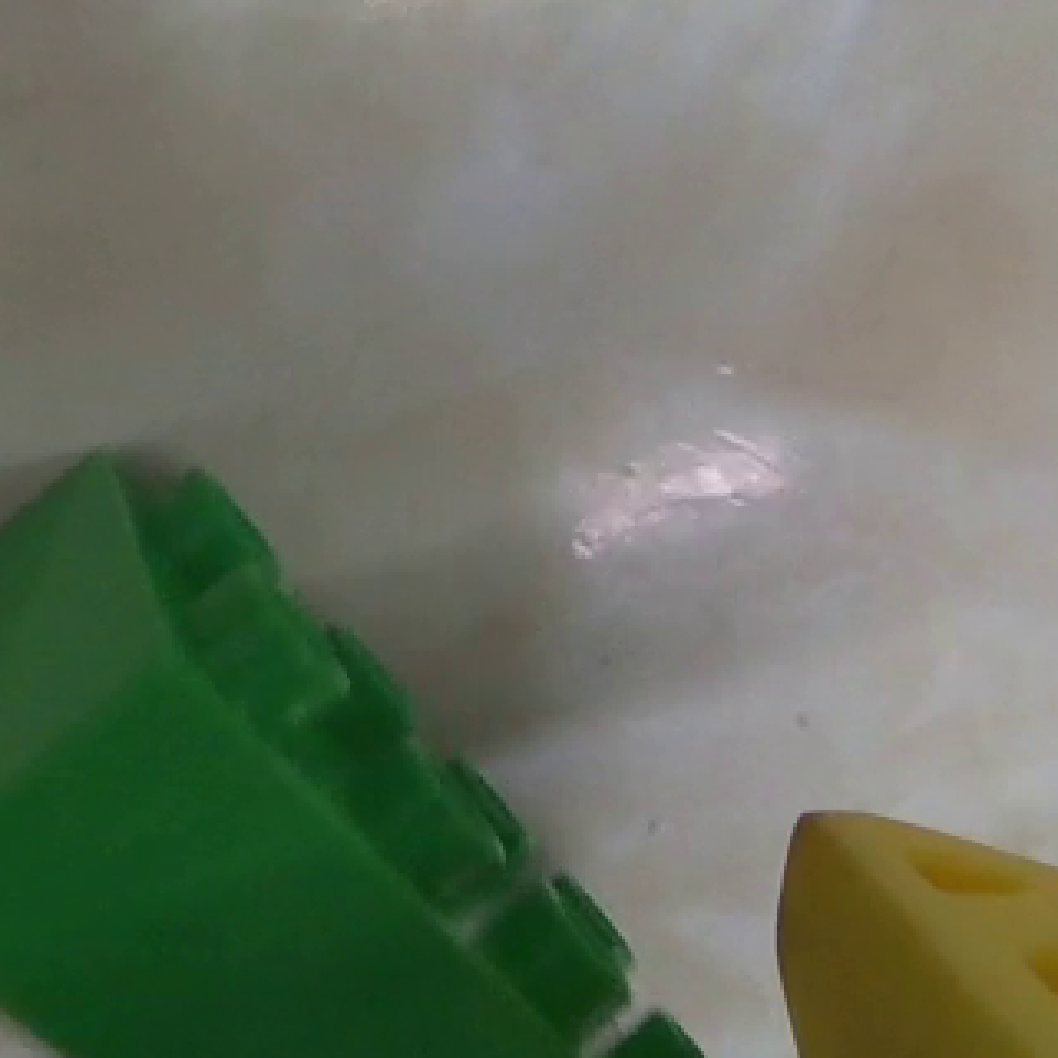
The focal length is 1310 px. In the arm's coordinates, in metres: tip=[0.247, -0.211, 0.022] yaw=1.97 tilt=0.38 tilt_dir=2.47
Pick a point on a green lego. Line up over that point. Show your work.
Green lego: pixel (236, 884)
Going straight down, the gripper lands at: (389, 872)
Offset right in the picture ~ -0.015 m
Offset up in the picture ~ 0.016 m
Picture right, in the arm's axes = (cos(yaw), sin(yaw)) = (cos(1.97), sin(1.97)) = (-0.389, 0.921)
Picture up, in the arm's axes = (-sin(yaw), cos(yaw)) = (-0.921, -0.389)
Move = offset right * picture right + offset up * picture up = -0.015 * (-0.389, 0.921) + 0.016 * (-0.921, -0.389) = (-0.009, -0.020) m
New position = tip + move = (0.247, -0.211) + (-0.009, -0.020) = (0.238, -0.231) m
Length of the move = sqrt((-0.009)**2 + (-0.020)**2) = 0.022 m
Lined up to begin with (within 0.02 m)? 0.022 >= 0.02, so no
